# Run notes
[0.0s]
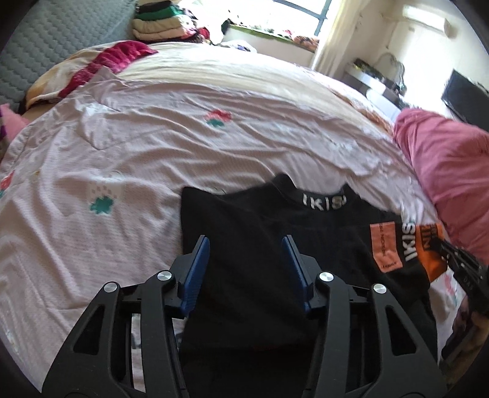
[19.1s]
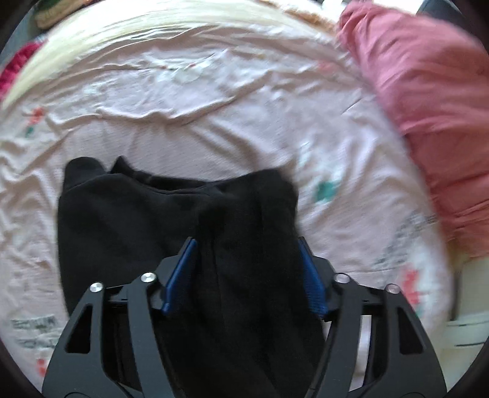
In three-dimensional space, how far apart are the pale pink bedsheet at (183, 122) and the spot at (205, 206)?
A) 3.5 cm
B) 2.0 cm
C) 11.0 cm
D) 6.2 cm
C

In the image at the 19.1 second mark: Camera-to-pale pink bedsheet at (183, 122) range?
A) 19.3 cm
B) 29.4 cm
A

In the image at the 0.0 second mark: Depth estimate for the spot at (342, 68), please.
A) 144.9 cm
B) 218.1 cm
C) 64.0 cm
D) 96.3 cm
B

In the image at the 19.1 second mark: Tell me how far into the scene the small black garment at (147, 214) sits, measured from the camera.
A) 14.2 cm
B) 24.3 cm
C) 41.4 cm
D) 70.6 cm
A

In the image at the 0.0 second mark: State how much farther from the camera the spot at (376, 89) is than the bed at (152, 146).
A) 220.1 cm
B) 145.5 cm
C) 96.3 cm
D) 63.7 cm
B

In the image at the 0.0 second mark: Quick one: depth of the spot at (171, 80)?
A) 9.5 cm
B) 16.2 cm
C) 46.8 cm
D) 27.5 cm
C

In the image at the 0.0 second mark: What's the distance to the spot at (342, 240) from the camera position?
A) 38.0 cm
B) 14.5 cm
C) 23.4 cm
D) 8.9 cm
C

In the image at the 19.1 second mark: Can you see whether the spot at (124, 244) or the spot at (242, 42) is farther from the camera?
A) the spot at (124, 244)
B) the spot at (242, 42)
B

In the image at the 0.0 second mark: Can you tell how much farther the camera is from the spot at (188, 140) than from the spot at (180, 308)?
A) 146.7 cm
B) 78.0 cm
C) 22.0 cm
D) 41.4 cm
C

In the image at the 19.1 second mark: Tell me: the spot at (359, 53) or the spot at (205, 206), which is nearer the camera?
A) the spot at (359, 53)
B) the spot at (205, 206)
B

